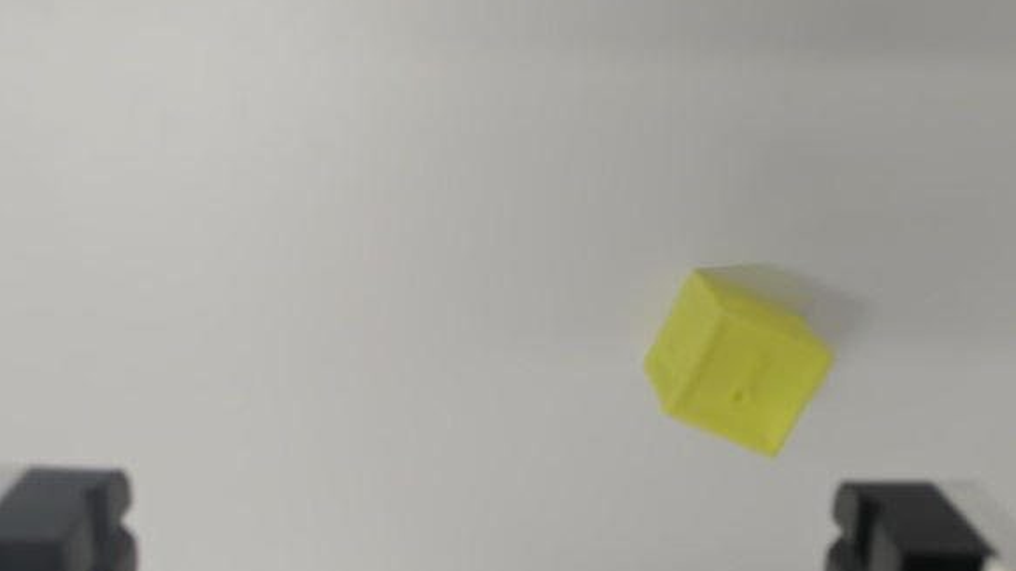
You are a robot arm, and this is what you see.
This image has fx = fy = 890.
need width of the yellow cube
Tell me briefly.
Answer: The span of the yellow cube from edge to edge is 71mm.
